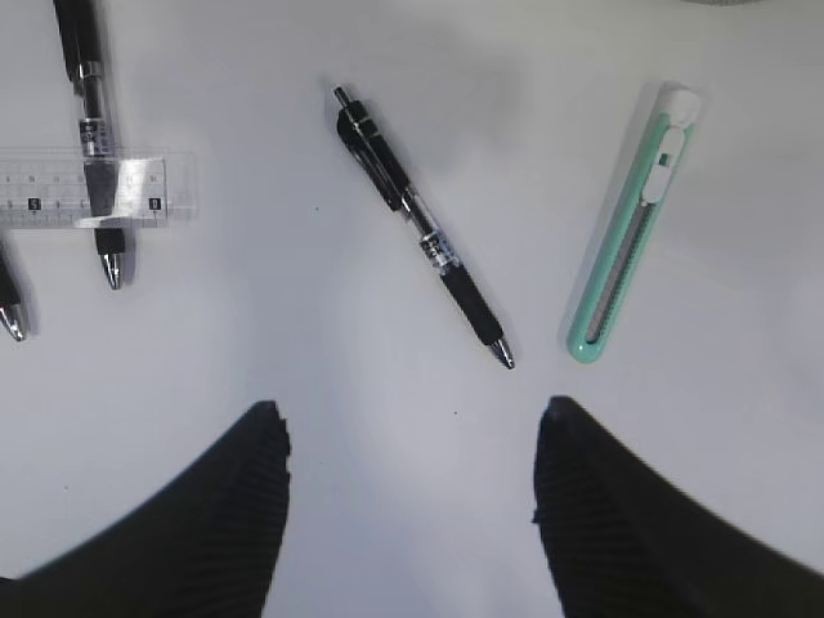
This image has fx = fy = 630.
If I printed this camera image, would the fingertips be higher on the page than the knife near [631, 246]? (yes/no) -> No.
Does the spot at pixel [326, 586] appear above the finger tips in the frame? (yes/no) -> No.
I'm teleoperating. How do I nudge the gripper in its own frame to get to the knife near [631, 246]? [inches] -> The gripper should go 4.1in to the right, 1.1in down and 6.5in forward.
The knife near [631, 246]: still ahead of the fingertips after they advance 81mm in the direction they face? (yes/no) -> yes
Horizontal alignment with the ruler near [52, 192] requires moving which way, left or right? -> From what I can see, left.
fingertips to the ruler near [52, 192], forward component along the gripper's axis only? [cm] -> The ruler near [52, 192] is 16.7cm ahead.
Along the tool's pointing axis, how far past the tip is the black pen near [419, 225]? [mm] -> Roughly 166mm ahead of the tips.
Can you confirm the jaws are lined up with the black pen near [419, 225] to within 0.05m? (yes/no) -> yes
